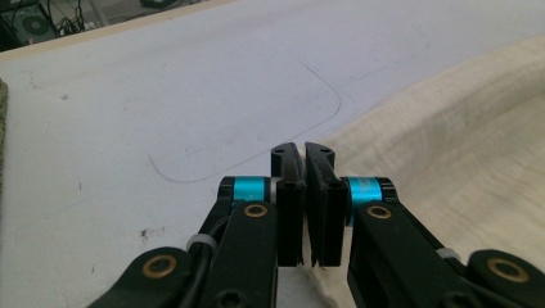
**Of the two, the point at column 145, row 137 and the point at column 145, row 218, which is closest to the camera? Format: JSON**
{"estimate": "point at column 145, row 218"}

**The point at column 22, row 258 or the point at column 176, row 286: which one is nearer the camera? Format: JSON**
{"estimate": "point at column 176, row 286"}

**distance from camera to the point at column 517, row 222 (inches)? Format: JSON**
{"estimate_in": 5.5}

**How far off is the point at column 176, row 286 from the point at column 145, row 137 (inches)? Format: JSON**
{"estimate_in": 6.4}

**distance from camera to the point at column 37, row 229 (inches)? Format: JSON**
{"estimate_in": 5.9}

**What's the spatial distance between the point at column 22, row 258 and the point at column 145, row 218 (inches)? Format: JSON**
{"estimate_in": 2.4}

